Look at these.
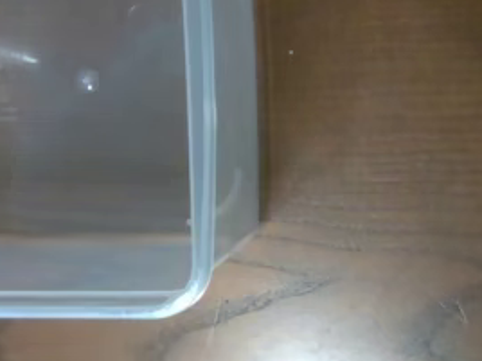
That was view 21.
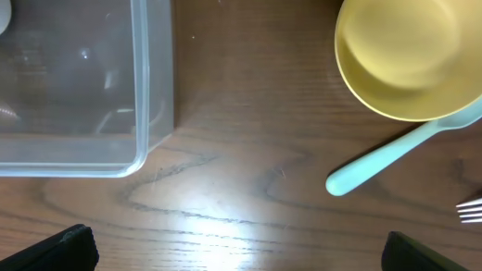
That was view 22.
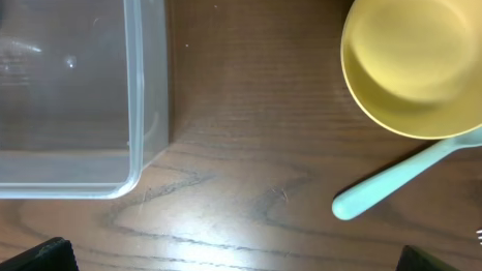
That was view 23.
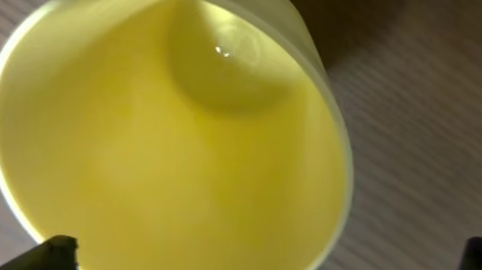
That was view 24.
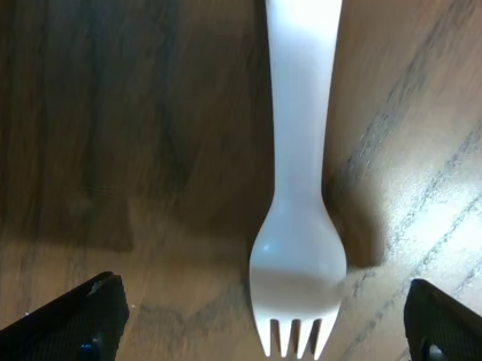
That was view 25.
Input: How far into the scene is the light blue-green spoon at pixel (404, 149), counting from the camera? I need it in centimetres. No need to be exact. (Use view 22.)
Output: 26
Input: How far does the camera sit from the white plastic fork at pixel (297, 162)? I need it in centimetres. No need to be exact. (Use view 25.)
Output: 9
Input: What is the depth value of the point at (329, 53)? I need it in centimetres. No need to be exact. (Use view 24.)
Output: 16
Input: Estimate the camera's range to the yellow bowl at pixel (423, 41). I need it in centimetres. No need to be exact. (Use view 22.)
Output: 25
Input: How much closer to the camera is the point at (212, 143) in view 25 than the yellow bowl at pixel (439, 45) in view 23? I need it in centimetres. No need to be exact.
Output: 16
